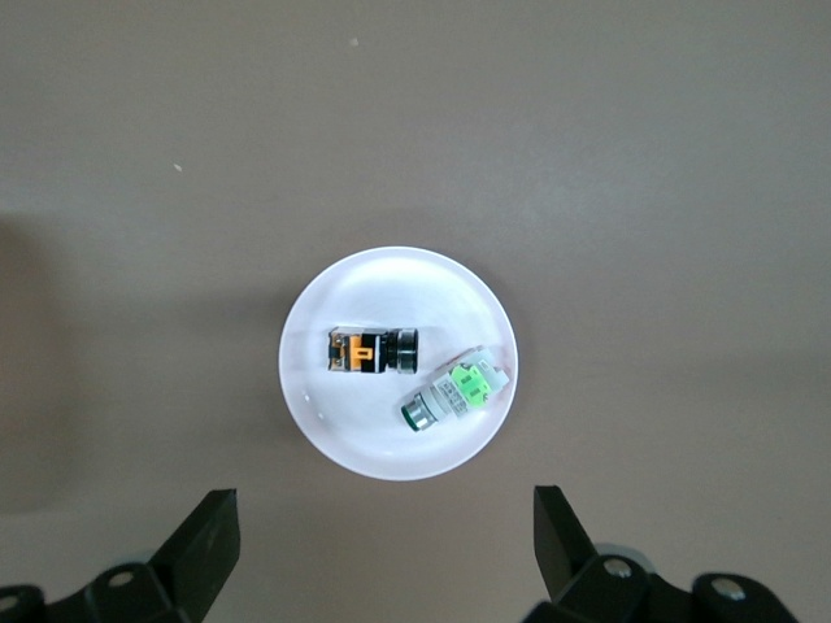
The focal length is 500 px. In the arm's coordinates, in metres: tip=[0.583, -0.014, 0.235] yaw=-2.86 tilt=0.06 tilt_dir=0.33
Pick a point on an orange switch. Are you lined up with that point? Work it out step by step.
Orange switch: at (372, 352)
Spot straight below the gripper: (418, 360)
Gap right in the image ≈ -0.033 m
Gap up in the image ≈ 0.008 m
Image right, in the arm's axes = (cos(yaw), sin(yaw)) = (cos(-2.86), sin(-2.86)) = (-0.961, -0.278)
Image up, in the arm's axes = (-sin(yaw), cos(yaw)) = (0.278, -0.961)
Move = gap right × image right + gap up × image up = -0.033 × (-0.961, -0.278) + 0.008 × (0.278, -0.961) = (0.034, 0.001) m
Goal = tip + move = (0.583, -0.014) + (0.034, 0.001) = (0.617, -0.013) m
Distance to move = √(0.034² + 0.001²) = 0.034 m
Lined up (within 0.02 m)? 0.034 ≥ 0.02, so no
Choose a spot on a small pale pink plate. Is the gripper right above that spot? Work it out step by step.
Small pale pink plate: at (391, 461)
Spot straight below the gripper: (418, 360)
Gap right in the image ≈ -0.024 m
Gap up in the image ≈ -0.087 m
Image right, in the arm's axes = (cos(yaw), sin(yaw)) = (cos(-2.86), sin(-2.86)) = (-0.961, -0.278)
Image up, in the arm's axes = (-sin(yaw), cos(yaw)) = (0.278, -0.961)
Move = gap right × image right + gap up × image up = -0.024 × (-0.961, -0.278) + (-0.087) × (0.278, -0.961) = (-0.001, 0.090) m
Goal = tip + move = (0.583, -0.014) + (-0.001, 0.090) = (0.582, 0.076) m
Distance to move = √((-0.001)² + 0.090²) = 0.090 m
Lined up (within 0.02 m)? 0.090 ≥ 0.02, so no
